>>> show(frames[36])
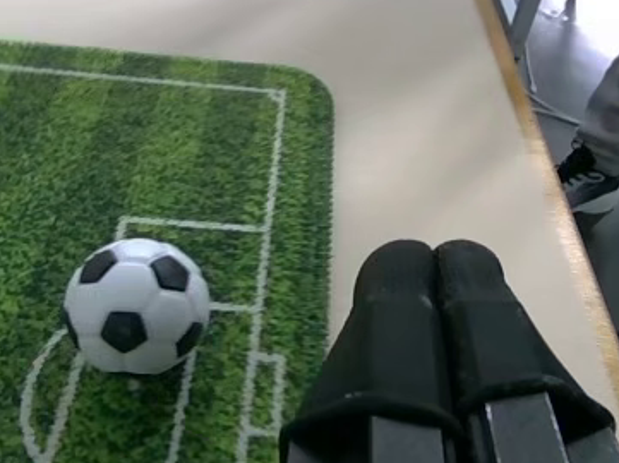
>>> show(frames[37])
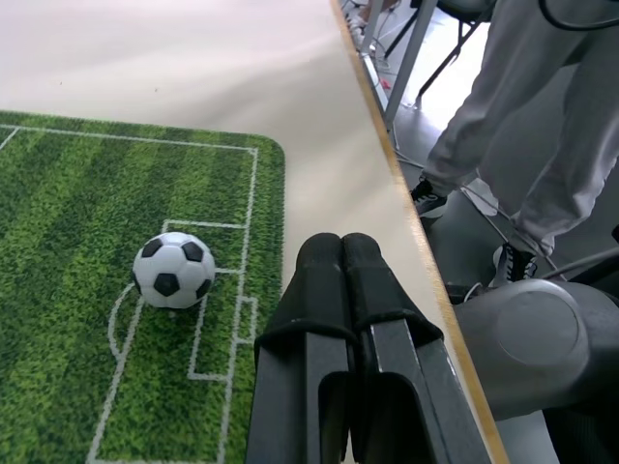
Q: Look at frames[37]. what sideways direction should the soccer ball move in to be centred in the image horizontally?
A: right
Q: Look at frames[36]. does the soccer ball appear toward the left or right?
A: left
